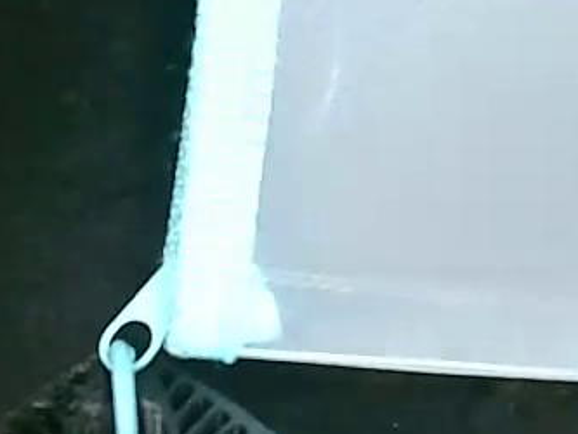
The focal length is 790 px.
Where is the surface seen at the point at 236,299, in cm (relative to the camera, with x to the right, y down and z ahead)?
(-0.8, 1.3, 12.5)

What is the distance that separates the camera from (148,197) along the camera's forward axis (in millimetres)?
135

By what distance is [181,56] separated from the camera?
0.131 metres

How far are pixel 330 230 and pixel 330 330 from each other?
0.75 inches

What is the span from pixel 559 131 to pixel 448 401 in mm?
53

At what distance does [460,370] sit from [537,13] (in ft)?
0.211

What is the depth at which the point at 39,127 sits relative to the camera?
0.424 ft

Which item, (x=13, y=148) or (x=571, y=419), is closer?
(x=13, y=148)

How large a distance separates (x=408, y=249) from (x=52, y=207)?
6.4 centimetres

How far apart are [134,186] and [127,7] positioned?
29mm

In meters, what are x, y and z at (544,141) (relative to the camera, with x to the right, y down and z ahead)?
(0.044, -0.013, 0.147)

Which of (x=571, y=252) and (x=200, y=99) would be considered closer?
(x=200, y=99)

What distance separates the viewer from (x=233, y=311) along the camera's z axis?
0.126m

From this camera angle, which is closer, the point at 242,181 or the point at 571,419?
the point at 242,181

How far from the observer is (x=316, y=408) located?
5.96 inches

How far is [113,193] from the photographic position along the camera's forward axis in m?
0.134

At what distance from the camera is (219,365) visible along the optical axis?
147mm

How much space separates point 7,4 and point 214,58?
0.116ft

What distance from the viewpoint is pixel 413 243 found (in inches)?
5.82

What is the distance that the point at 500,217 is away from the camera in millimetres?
149

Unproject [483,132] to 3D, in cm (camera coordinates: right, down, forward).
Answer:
(3.3, -1.4, 14.5)
